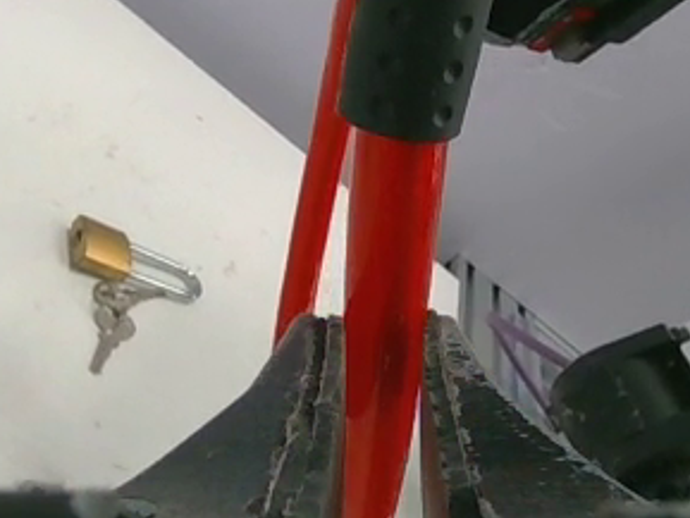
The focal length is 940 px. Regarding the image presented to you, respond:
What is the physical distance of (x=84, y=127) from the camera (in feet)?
1.758

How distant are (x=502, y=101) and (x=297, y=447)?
66.1cm

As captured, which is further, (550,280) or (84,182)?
(550,280)

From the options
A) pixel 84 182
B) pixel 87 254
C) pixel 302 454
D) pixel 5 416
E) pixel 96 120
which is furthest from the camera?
pixel 96 120

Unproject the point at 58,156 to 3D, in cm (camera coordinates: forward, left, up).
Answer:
(50.0, 15.1, 5.5)

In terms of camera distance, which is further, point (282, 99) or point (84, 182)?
point (282, 99)

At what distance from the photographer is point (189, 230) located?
21.10 inches

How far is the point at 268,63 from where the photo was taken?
0.734 metres

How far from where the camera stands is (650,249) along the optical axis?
76.4 cm

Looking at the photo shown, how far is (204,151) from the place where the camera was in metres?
0.612

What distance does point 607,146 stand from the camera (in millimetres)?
729

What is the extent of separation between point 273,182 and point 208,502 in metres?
0.578

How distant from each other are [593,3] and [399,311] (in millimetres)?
133

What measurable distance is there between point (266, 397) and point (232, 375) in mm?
372

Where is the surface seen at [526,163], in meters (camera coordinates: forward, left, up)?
(0.744, -0.146, 0.077)

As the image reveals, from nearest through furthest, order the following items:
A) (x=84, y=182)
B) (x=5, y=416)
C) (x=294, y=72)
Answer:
(x=5, y=416)
(x=84, y=182)
(x=294, y=72)

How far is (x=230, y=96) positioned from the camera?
2.287 ft

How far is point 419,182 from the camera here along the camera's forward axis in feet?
0.407

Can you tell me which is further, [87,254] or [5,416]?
[87,254]

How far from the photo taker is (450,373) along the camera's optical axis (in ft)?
0.372

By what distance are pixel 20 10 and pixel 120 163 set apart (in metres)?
0.129

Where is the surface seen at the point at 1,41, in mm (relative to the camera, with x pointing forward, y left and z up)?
(539, 197, 125)

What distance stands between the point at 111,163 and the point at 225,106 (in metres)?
0.167
